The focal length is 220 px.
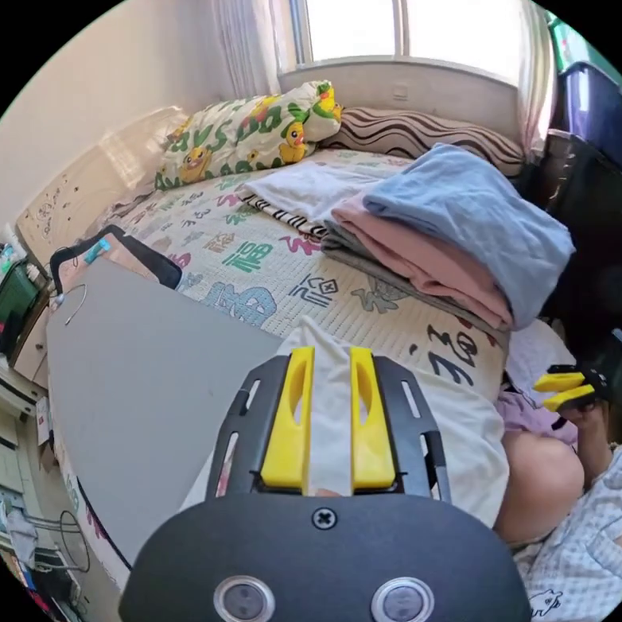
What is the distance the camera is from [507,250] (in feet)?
0.914

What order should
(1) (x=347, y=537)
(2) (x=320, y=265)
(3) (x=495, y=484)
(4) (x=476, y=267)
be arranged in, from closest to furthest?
(1) (x=347, y=537), (3) (x=495, y=484), (4) (x=476, y=267), (2) (x=320, y=265)

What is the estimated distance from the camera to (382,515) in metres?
0.037

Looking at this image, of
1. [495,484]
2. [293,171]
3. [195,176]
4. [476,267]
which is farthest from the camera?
[195,176]

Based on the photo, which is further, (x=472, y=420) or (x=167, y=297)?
(x=167, y=297)

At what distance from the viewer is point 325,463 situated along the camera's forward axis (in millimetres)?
222

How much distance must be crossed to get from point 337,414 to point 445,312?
272mm

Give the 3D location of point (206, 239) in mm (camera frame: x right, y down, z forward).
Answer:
(-328, -231, 651)

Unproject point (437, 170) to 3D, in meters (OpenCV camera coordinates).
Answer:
(0.250, -0.302, 0.370)

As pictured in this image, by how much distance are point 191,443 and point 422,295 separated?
462 mm

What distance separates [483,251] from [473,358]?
18.0 cm

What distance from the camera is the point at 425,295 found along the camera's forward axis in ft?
1.254

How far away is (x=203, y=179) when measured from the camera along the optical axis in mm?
1163

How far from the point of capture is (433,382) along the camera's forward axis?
0.921 ft

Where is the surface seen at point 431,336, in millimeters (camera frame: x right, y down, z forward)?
(203, 38, 340)

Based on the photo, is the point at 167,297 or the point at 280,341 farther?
the point at 167,297

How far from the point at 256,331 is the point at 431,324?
309 millimetres

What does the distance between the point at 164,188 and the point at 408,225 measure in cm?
166.9

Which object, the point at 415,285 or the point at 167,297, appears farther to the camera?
the point at 167,297

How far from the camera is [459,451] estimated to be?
0.205m

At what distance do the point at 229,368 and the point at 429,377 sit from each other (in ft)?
1.017

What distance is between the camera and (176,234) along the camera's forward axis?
74.8 cm

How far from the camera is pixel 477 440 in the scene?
208 millimetres
